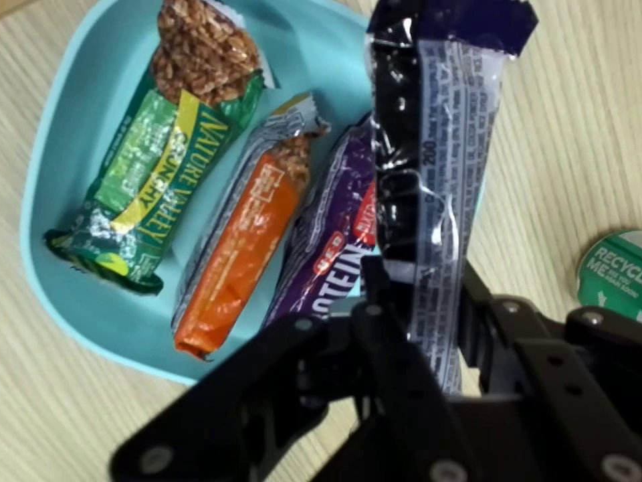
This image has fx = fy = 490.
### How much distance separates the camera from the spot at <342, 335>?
0.125 m

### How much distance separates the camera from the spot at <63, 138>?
0.200 m

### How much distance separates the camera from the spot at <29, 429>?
0.276 m

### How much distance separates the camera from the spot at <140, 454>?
0.082 m

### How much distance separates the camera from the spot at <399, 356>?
0.100 m

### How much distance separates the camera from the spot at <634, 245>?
0.255 m

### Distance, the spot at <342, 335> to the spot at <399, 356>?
0.027 m

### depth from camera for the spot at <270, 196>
0.193 m

